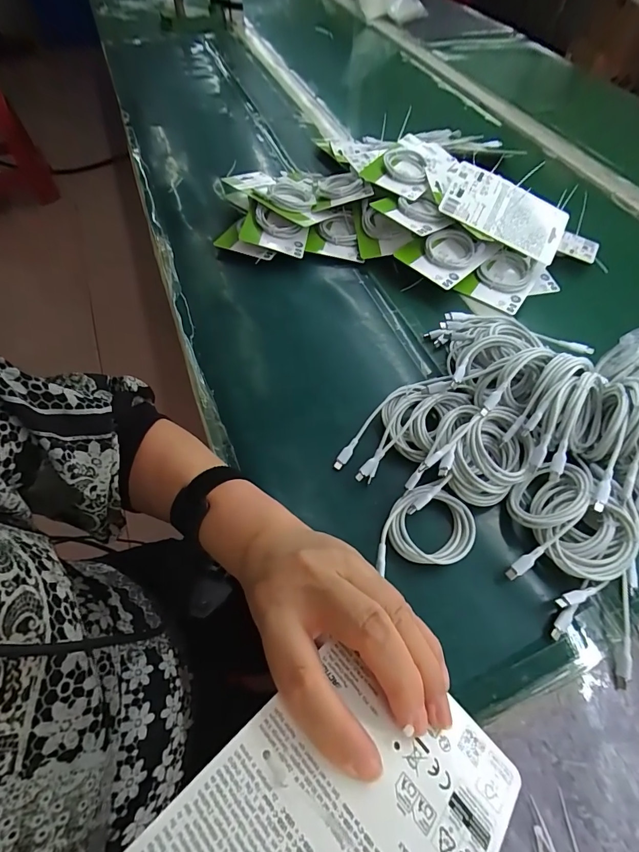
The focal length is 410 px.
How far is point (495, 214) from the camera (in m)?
0.584
